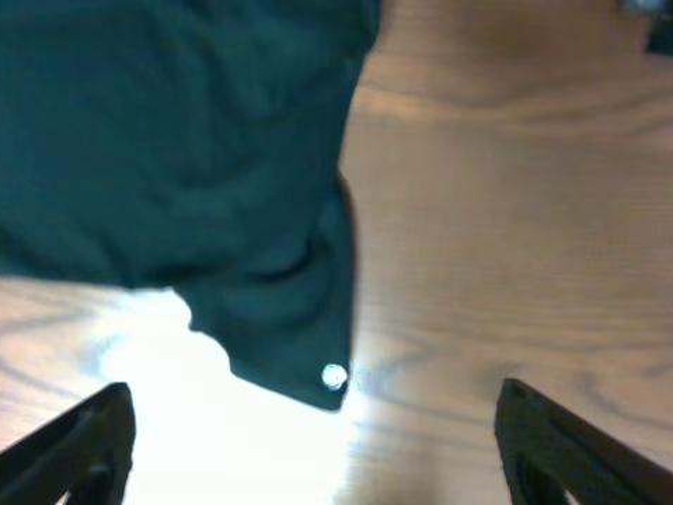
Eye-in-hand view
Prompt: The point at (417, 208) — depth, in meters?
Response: 0.359 m.

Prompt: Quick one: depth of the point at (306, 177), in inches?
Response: 13.8 in.

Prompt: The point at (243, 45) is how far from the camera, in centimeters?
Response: 34.2 cm.

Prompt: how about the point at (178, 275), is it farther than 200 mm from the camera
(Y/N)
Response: Y.

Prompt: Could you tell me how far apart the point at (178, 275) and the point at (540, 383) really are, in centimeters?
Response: 30.3 cm.

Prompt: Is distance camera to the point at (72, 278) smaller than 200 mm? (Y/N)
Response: N.

